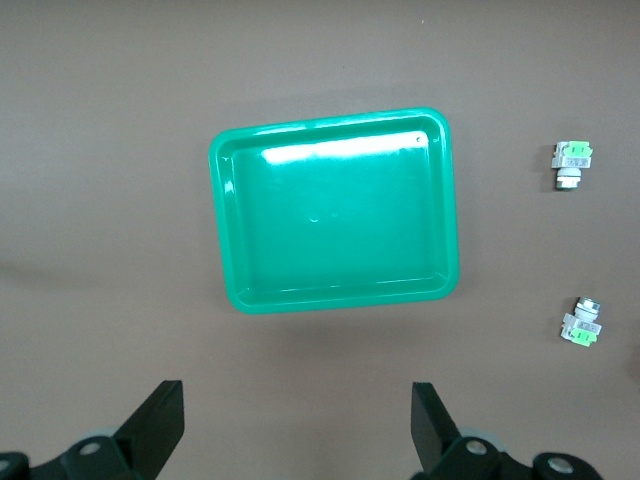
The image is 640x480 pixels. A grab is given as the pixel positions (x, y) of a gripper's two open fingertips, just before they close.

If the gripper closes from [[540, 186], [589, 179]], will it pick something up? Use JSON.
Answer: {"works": true}

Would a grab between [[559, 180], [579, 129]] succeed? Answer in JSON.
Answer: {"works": false, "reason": "finger_hits_object"}

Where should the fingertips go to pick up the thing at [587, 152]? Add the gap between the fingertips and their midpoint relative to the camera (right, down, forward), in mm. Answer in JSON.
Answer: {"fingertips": [[561, 193], [568, 136]], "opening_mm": 77, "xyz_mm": [334, -109, 530]}

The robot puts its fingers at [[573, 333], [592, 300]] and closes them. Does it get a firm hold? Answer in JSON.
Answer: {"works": false, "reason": "finger_hits_object"}

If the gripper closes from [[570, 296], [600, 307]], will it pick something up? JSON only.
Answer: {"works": true}

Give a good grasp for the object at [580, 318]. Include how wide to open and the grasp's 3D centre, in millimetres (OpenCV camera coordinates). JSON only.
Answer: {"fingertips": [[558, 308], [603, 332]], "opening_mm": 73, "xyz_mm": [373, 110, 556]}

